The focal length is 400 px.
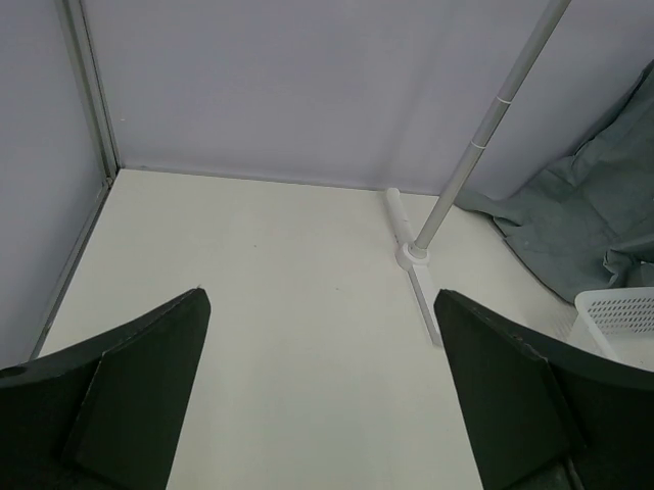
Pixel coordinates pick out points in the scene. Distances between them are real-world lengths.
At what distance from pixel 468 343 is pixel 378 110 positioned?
707mm

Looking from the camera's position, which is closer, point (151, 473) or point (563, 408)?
point (563, 408)

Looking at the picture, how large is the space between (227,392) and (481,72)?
0.687m

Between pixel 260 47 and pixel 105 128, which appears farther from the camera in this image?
pixel 105 128

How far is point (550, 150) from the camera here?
2.852 feet

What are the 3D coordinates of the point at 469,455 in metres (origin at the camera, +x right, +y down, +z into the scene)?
(0.181, 0.266, 0.507)

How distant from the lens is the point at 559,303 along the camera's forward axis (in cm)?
73.3

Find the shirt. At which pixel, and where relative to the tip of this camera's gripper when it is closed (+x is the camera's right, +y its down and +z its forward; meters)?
(582, 219), offset (0.530, -0.079, 0.670)

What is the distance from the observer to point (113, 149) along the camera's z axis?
2.484ft

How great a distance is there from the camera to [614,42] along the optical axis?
0.708 metres

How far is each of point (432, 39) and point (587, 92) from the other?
0.350 meters

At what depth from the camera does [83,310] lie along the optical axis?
0.549m

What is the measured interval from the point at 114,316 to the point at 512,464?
57.2 centimetres

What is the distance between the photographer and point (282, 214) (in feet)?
2.495

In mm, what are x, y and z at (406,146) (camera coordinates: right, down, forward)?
(161, -212, 825)

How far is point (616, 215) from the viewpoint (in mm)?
765

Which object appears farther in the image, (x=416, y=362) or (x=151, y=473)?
(x=416, y=362)

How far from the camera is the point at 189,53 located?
0.652 m
